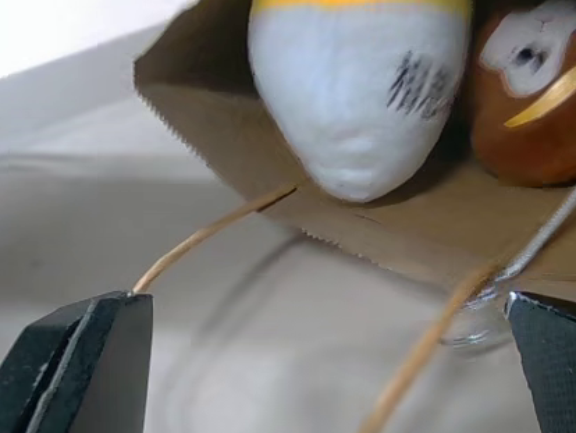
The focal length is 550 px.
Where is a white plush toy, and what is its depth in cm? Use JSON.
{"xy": [361, 16], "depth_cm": 14.7}
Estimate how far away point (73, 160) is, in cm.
27.2
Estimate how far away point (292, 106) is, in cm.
16.1
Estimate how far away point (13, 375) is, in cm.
6.6
